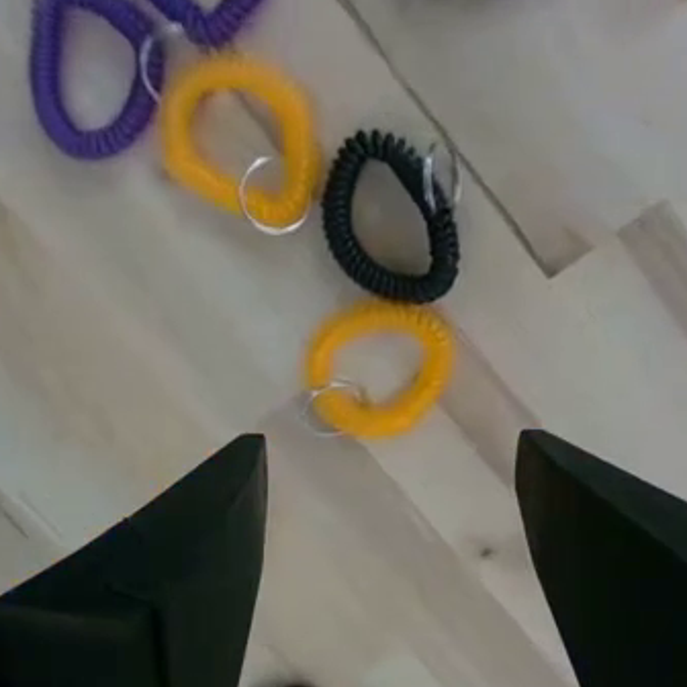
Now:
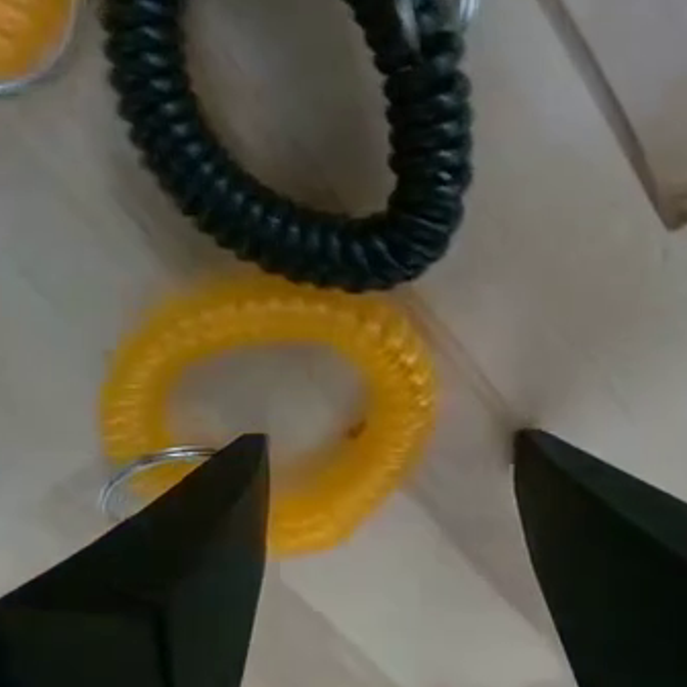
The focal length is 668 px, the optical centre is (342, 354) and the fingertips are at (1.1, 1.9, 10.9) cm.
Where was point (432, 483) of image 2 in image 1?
[452, 403]
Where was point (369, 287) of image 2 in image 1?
[422, 302]
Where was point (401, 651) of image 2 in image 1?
[442, 510]
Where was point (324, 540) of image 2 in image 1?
[401, 428]
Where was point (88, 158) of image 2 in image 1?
[309, 257]
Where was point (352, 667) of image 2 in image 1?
[415, 522]
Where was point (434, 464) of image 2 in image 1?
[453, 392]
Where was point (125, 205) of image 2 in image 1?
[323, 277]
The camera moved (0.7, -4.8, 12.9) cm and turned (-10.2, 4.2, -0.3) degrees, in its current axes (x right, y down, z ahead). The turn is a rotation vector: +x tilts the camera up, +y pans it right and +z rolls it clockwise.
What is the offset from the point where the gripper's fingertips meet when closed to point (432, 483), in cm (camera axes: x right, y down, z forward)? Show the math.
Same point in image 1: (452, 403)
Lens distortion: small
With the camera's turn undone = (452, 403) rotated by (10.2, -4.2, 0.3) degrees = (402, 284)
Disparity in y = 284 − 483 = -199 px
Pixels from centre = 284 − 354 = -70 px
Depth = (focal length × move down − pixels from centre × move ahead) / disparity = (668 × (-4.8) − (-70) × 12.9) / (-199) = (-3206.4 − (-903)) / (-199) = -2303.4 / (-199) = 11.6 cm
Right of the camera = (x − centre x) × depth / focal length = (432 − 342) × 11.6 / 668 = 1.6 cm
Down from the camera = (y − centre y) × depth / focal length = (483 − 354) × 11.6 / 668 = 2.2 cm
Offset = (right, down, depth) − fingertips = (1.6, 2.2, 11.6) − (1.1, 1.9, 10.9) = (0.5, 0.3, 0.7) cm
Between the fingers? maybe
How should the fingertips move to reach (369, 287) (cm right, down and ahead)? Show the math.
Same point in image 1: (422, 302)
Lens distortion: small
With the camera's turn undone = (422, 302) rotated by (10.2, -4.2, 0.3) degrees = (375, 180)
Disparity in y = 180 − 287 = -107 px
Pixels from centre = 180 − 354 = -174 px
Depth = (focal length × move down − pixels from centre × move ahead) / disparity = (668 × (-4.8) − (-174) × 12.9) / (-107) = (-3206.4 − (-2244.6)) / (-107) = -961.8 / (-107) = 9.0 cm
Right of the camera = (x − centre x) × depth / focal length = (369 − 342) × 9.0 / 668 = 0.4 cm
Down from the camera = (y − centre y) × depth / focal length = (287 − 354) × 9.0 / 668 = -0.9 cm
Offset = (right, down, depth) − fingertips = (0.4, -0.9, 9.0) − (1.1, 1.9, 10.9) = (-0.7, -2.8, -1.9) cm
Between the fingers? no
